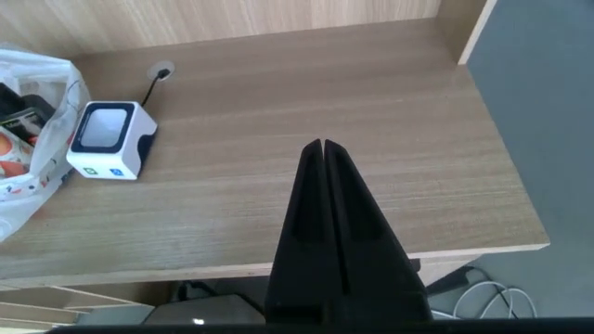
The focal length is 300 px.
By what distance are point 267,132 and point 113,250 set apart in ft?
0.91

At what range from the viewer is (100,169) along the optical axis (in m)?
0.45

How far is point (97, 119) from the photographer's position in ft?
1.51

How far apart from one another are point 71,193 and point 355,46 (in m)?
0.55

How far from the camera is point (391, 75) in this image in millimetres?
537

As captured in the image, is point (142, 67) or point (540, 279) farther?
point (540, 279)

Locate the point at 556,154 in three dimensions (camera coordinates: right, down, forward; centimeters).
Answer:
(102.7, -3.9, 119.2)

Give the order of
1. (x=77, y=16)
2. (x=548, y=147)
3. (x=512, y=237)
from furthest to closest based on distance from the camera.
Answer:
1. (x=548, y=147)
2. (x=77, y=16)
3. (x=512, y=237)

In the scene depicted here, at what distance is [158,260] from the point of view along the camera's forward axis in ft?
1.31

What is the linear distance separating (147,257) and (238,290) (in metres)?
0.66

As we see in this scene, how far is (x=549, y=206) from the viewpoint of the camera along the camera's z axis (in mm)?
1086

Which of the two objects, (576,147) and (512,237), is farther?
(576,147)

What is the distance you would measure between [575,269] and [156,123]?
1302 millimetres

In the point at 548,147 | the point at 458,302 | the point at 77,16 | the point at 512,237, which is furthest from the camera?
the point at 548,147

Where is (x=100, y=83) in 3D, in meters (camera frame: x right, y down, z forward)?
(-0.380, -0.157, 0.588)

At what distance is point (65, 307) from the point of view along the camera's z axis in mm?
975

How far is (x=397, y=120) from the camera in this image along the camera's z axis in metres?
0.49

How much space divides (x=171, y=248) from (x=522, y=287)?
109.1 centimetres

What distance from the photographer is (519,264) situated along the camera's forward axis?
3.283ft

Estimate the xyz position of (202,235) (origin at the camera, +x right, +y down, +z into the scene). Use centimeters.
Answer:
(-12.7, 9.6, 41.2)

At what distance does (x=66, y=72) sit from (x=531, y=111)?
63.48 inches

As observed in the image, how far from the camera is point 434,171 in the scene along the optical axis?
436mm

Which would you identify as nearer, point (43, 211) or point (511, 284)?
point (43, 211)
